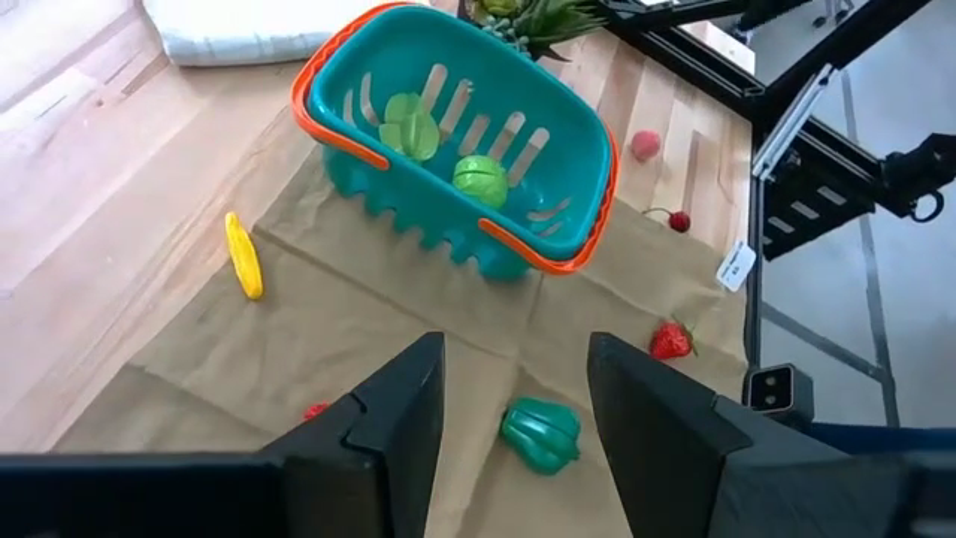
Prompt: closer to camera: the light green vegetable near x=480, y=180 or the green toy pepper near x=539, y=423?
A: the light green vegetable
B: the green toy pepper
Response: B

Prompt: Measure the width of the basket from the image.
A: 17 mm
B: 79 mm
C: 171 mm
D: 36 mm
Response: C

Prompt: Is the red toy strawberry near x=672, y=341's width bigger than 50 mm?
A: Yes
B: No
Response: B

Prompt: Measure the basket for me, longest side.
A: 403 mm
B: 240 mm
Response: B

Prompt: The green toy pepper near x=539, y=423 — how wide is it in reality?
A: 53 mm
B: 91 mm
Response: A

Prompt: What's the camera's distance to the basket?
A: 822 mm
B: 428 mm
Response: B

